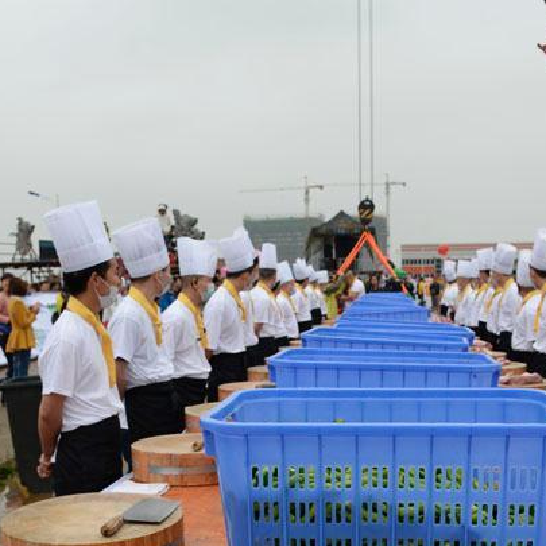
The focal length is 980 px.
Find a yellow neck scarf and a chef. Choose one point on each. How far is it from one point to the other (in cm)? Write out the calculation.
Yellow neck scarf: pixel (100, 333), depth ≈ 390.6 cm
Chef: pixel (81, 360), depth ≈ 380.8 cm
Difference across the image ≈ 12.4 cm
Depth difference = 390.6 - 380.8 = 9.8 cm
Total distance = sqrt(difference across the image^2 + depth difference^2) = sqrt(12.4^2 + 9.8^2) = 15.8 cm
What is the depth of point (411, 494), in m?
2.61
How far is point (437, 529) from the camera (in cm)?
258.7
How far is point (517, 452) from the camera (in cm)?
256.8
